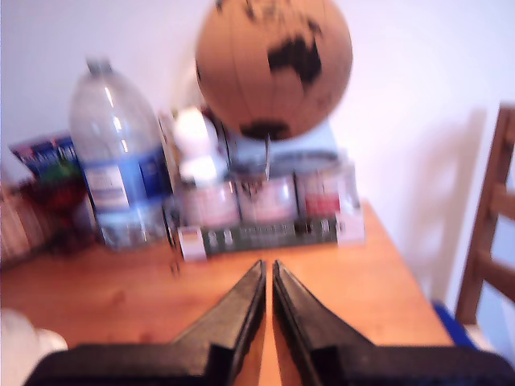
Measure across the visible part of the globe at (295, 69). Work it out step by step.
True size ≈ 22.3 cm
Opposite edges: (196, 69), (350, 69)
Apparent size = 350 - 196 = 154 px
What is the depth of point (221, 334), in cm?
8.2
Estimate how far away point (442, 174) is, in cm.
76.8
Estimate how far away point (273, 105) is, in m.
0.519
